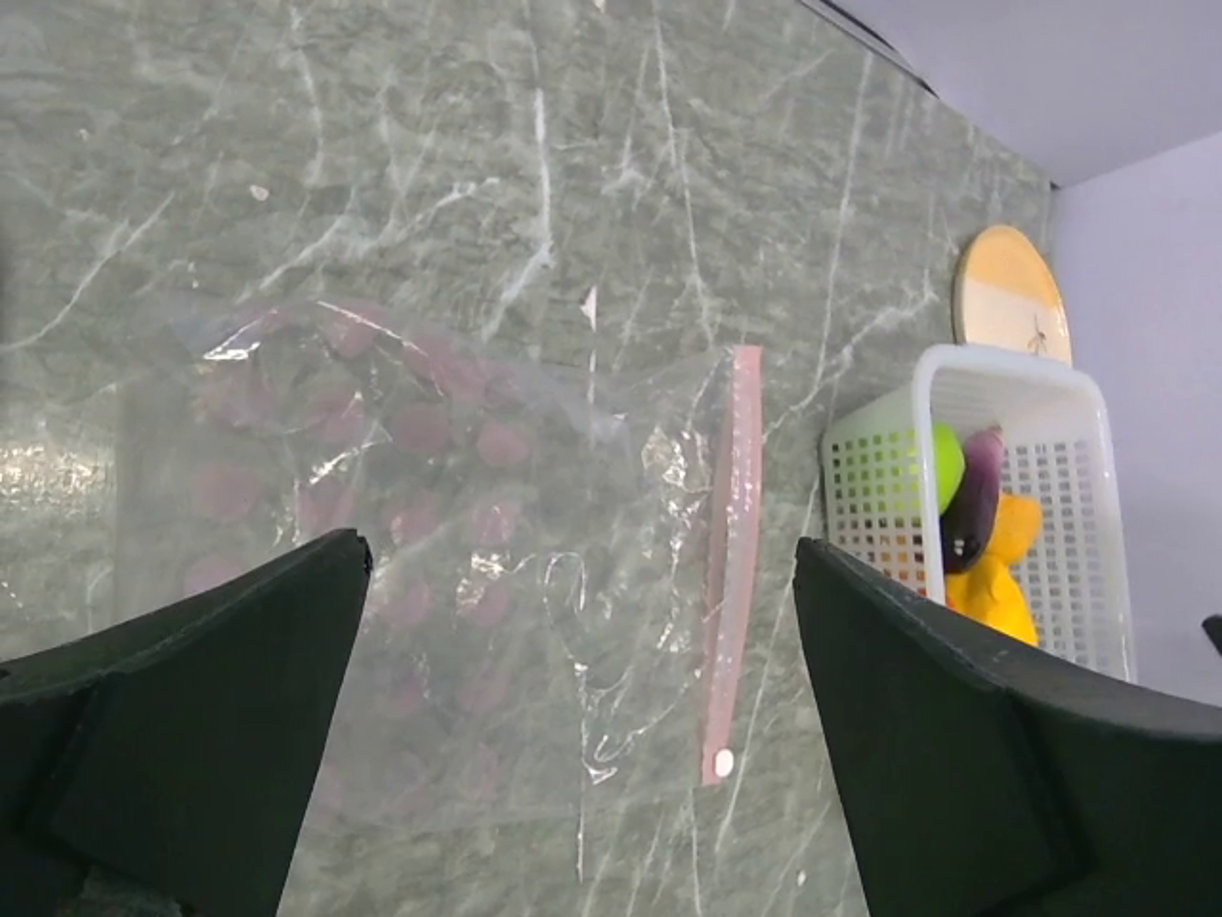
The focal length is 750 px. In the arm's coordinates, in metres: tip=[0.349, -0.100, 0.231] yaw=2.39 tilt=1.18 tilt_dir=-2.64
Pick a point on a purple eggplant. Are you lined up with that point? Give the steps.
Purple eggplant: at (969, 516)
Where the gripper would land if it went straight down: (298, 579)
Error right in the picture ≈ 0.405 m
Error up in the picture ≈ 0.051 m
Picture right, in the arm's axes = (cos(yaw), sin(yaw)) = (cos(2.39), sin(2.39)) = (-0.731, 0.683)
Picture up, in the arm's axes = (-sin(yaw), cos(yaw)) = (-0.683, -0.731)
Move = error right * picture right + error up * picture up = 0.405 * (-0.731, 0.683) + 0.051 * (-0.683, -0.731) = (-0.331, 0.239) m
Goal = tip + move = (0.349, -0.100) + (-0.331, 0.239) = (0.018, 0.139) m
Length of the move = sqrt((-0.331)^2 + 0.239^2) = 0.408 m
Lined up (within 0.02 m)? 0.408 >= 0.02, so no
